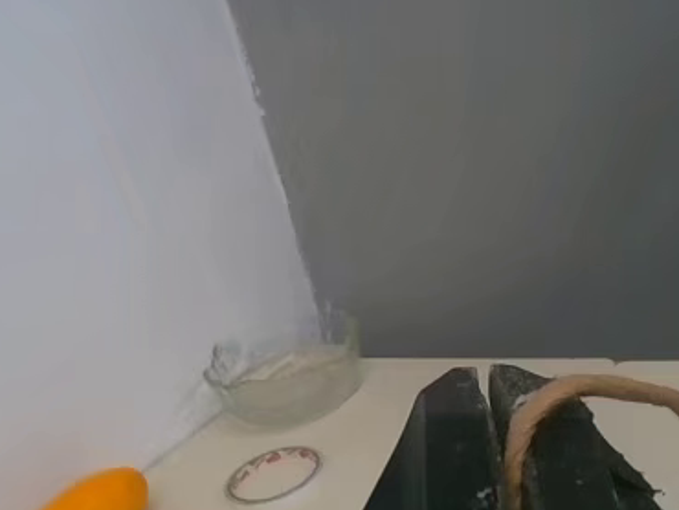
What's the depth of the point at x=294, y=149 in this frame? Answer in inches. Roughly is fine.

37 inches.

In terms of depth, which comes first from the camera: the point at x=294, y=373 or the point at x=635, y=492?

The point at x=635, y=492.

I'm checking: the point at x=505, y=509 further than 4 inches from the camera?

No.

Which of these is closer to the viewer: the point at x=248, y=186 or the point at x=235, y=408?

The point at x=235, y=408.

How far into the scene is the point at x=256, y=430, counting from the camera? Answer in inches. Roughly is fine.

29 inches.

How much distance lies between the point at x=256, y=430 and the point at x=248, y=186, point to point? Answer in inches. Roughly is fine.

13 inches.

